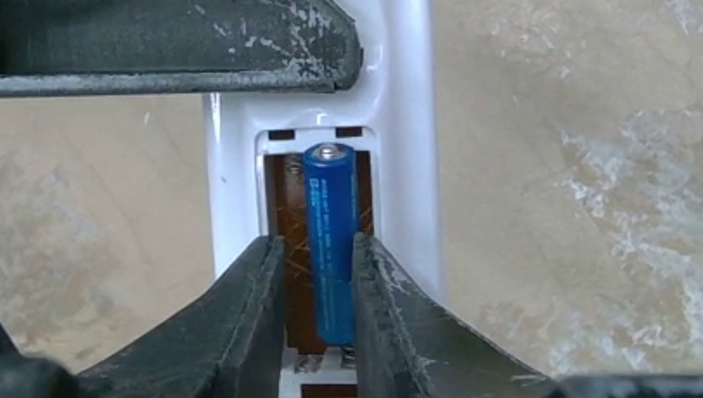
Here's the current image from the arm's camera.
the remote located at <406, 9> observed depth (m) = 0.146
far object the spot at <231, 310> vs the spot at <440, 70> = spot at <440, 70>
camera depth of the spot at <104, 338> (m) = 0.400
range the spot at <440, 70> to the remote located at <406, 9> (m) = 0.226
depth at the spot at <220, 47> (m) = 0.139
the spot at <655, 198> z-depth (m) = 0.320
